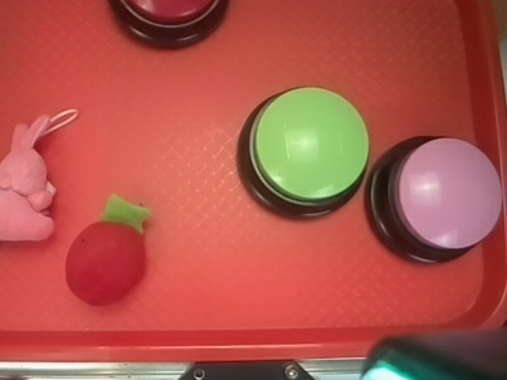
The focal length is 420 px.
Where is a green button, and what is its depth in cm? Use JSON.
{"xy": [312, 141], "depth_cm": 26.1}
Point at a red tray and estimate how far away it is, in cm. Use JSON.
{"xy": [385, 27], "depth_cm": 29.5}
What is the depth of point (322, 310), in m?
0.286
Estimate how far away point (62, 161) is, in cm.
28.5
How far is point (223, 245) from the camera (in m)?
0.286
